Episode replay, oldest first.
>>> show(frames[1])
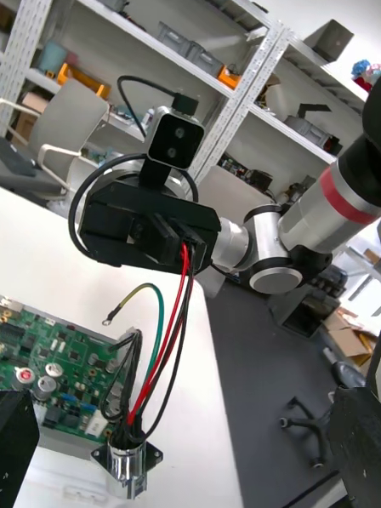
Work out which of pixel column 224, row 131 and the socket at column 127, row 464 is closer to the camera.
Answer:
the socket at column 127, row 464
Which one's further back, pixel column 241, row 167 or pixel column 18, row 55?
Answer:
pixel column 241, row 167
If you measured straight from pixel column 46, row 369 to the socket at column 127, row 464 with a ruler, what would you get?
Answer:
0.12 m
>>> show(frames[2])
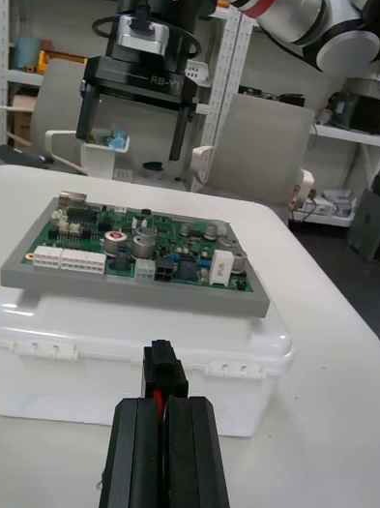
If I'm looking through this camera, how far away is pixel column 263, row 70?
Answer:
2.70 m
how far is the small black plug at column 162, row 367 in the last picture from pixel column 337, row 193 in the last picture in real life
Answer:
3.11 m
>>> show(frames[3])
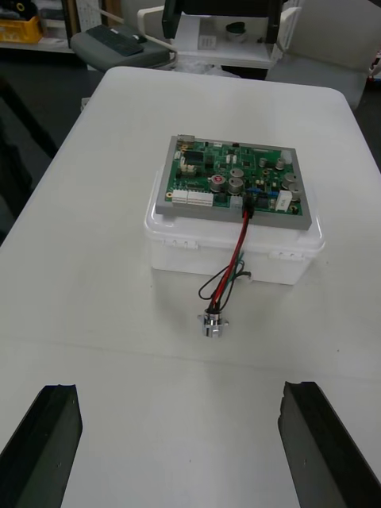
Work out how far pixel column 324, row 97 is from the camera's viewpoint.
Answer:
0.91 m
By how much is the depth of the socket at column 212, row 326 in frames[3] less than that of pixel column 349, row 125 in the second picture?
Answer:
2.26 m
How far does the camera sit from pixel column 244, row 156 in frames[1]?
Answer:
2.87 m
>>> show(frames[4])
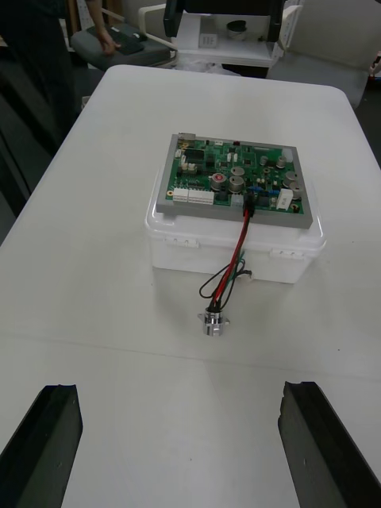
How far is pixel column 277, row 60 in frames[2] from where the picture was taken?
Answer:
2.68 m
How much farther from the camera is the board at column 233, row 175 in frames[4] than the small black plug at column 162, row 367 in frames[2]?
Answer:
0.28 m
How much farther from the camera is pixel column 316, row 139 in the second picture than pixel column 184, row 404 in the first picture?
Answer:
2.31 m
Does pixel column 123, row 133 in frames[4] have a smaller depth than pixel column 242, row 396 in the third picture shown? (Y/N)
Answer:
N
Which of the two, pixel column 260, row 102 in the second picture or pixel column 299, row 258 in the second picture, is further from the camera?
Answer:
pixel column 260, row 102 in the second picture
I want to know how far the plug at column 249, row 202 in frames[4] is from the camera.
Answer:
0.37 m
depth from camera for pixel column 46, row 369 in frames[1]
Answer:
0.34 m
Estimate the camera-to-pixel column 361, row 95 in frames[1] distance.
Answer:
2.35 m
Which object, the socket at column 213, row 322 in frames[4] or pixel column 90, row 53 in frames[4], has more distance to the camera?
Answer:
pixel column 90, row 53 in frames[4]
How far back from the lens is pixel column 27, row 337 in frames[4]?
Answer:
0.41 m
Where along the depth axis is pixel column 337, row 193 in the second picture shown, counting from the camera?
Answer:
2.96 m
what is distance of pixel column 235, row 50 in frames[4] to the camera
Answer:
2.26 m
